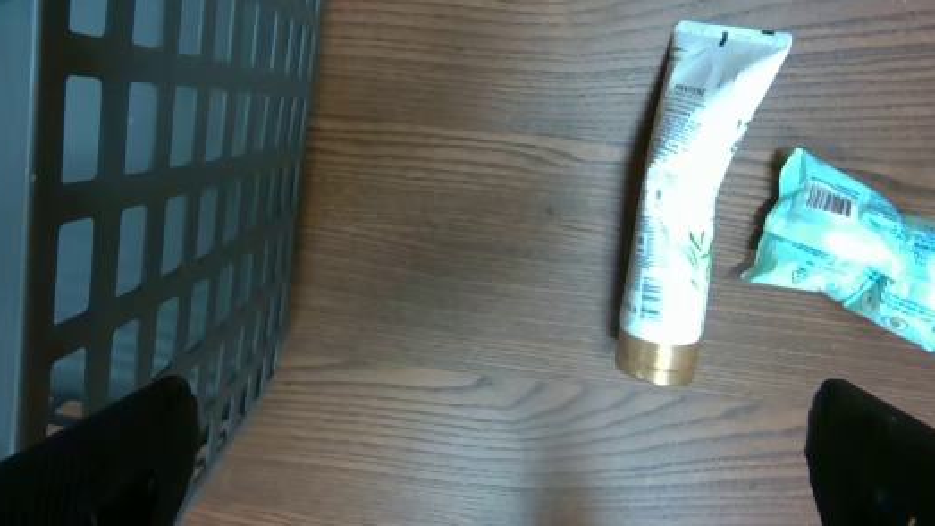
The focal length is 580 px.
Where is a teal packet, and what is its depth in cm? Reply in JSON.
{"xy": [855, 251], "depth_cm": 32.2}
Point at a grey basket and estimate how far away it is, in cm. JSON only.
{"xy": [124, 86], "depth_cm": 15.4}
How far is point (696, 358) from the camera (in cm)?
34.6
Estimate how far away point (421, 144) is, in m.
0.371
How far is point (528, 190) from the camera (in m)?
0.371
